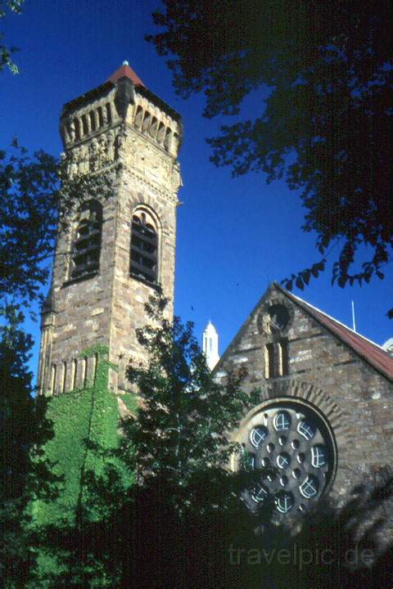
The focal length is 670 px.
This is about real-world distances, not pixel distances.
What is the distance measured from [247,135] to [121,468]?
544 inches

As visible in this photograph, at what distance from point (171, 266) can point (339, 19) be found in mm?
20415

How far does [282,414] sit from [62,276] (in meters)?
12.2

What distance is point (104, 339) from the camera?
23.8 metres

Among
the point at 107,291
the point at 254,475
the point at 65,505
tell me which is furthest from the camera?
the point at 107,291

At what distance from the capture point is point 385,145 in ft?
25.5

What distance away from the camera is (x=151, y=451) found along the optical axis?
41.7 ft

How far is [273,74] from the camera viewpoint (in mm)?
8875

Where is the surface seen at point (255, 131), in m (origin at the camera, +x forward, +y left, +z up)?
(9.32, -0.82, 2.28)

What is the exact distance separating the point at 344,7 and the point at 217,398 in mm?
7983

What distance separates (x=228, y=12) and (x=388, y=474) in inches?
428

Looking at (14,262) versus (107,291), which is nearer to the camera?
(14,262)

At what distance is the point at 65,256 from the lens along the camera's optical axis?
2702 centimetres

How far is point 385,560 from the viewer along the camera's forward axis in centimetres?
1437

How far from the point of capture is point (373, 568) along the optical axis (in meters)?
14.4

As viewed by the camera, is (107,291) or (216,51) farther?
(107,291)

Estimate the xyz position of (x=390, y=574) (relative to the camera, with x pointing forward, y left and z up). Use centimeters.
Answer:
(1418, -412, -597)

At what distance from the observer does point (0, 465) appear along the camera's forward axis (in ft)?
57.9

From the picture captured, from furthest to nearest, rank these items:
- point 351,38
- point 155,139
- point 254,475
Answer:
point 155,139
point 254,475
point 351,38

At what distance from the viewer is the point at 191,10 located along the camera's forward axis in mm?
8969

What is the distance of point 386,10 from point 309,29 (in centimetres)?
116

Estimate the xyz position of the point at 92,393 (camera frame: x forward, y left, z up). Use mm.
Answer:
(22719, 3531, -3391)

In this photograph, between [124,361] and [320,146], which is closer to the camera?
[320,146]
